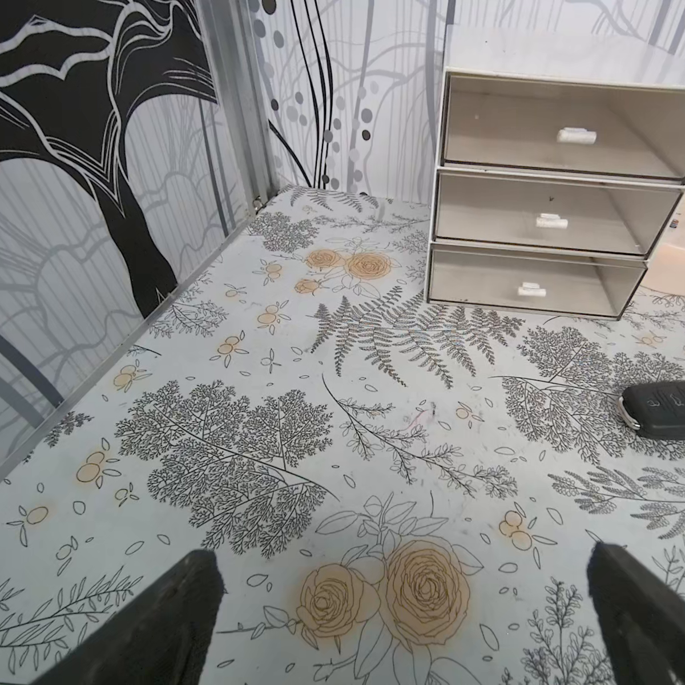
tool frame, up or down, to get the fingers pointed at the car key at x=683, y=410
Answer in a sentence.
Shift down.
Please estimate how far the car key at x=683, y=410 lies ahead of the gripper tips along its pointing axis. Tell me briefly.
Still 12.2 centimetres.
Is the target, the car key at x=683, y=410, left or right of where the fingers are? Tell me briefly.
Right, I think.
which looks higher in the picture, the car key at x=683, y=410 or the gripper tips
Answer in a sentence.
In the picture, the car key at x=683, y=410 appears higher than the gripper tips.
